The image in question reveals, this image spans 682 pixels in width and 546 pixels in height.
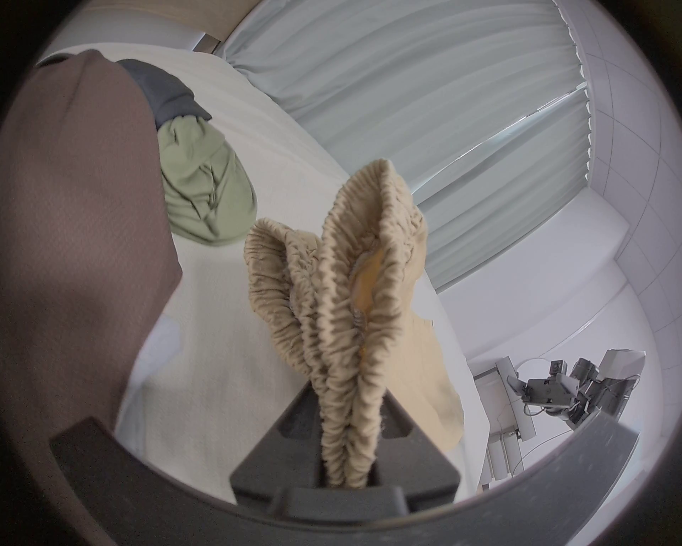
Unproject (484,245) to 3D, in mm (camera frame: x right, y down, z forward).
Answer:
(1496, -289, 1606)

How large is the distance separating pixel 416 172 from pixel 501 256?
1.553m

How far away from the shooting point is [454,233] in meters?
1.500

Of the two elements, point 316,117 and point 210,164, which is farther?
point 316,117

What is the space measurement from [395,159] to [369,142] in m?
0.191

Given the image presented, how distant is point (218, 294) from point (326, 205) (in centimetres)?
30.7

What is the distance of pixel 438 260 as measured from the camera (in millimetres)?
1730

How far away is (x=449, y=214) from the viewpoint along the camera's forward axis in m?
1.328

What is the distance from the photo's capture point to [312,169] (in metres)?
0.443

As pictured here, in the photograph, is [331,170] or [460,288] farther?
[460,288]

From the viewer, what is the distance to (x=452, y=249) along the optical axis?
1633mm

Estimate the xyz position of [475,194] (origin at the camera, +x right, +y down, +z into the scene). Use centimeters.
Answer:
(105.6, -61.8, 117.4)

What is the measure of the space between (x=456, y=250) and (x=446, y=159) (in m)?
0.941

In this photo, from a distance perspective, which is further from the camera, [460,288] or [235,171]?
[460,288]

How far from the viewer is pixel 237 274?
0.136 metres

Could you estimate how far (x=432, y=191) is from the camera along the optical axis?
1179mm

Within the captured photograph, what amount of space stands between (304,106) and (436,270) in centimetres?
181.7

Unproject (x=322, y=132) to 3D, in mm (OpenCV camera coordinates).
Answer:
(-101, -782, 865)

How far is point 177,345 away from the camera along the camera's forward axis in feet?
0.254

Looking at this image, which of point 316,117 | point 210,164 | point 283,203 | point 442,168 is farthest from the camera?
point 442,168

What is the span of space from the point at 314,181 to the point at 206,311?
0.382m

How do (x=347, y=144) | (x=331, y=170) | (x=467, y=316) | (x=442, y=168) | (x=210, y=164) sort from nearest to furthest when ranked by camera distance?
(x=210, y=164) → (x=331, y=170) → (x=347, y=144) → (x=442, y=168) → (x=467, y=316)

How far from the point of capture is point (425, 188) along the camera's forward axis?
1171 mm
